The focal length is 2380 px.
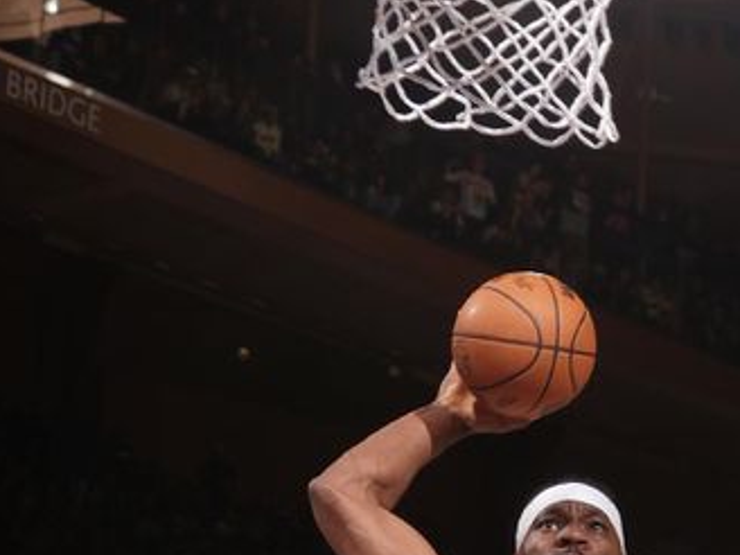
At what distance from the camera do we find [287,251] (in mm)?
19599

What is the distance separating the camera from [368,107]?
68.2 ft

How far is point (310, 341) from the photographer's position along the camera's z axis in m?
22.5

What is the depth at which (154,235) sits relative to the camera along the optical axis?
19.7 m

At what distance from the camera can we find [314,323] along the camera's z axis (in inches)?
852

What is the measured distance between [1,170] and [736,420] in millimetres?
8080

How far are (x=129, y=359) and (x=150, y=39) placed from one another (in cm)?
443

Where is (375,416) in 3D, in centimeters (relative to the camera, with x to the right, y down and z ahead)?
(5, 136, 2343)

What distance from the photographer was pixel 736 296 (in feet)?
77.6

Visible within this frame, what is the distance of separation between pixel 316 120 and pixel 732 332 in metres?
5.28

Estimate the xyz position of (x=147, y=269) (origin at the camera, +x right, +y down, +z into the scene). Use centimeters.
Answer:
(-193, -6, 2098)

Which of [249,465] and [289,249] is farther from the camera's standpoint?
[249,465]

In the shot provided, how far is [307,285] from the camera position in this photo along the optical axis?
67.4 feet

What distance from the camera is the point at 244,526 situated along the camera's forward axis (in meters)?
20.6

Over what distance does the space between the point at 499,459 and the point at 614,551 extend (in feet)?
59.7

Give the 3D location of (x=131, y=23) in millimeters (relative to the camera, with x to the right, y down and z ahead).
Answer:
(-1812, -1938, 18555)

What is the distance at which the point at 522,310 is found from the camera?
582 cm

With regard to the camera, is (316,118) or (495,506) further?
(495,506)

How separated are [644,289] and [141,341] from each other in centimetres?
469

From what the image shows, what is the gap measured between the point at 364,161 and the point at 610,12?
5.44 metres
